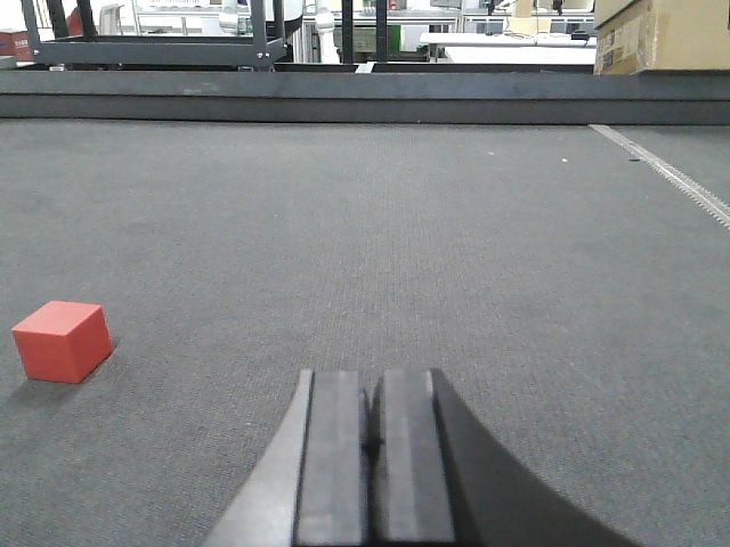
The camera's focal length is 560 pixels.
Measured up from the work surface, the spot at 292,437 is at 147 mm.
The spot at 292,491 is 149 mm above the work surface.
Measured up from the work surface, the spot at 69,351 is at 23 mm.
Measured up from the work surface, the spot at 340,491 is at 149 mm.
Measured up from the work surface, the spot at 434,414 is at 147 mm.
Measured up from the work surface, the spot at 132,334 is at 0 mm.
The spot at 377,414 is 146 mm above the work surface.
